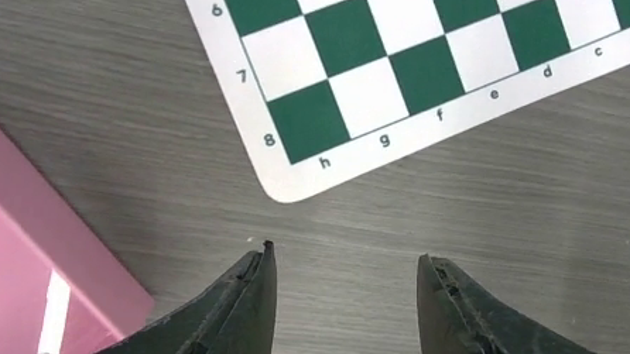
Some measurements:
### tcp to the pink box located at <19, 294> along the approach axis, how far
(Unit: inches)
The forward distance from the fingertips along the approach axis to the pink box located at <19, 294> is 2.5 inches.

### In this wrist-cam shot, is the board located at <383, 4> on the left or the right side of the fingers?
The board located at <383, 4> is positioned to the gripper's right.

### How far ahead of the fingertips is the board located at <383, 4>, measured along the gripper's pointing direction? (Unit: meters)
Along the tool axis, the board located at <383, 4> sits beyond the tool tip by 0.201 meters.

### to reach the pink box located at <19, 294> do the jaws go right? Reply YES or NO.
NO

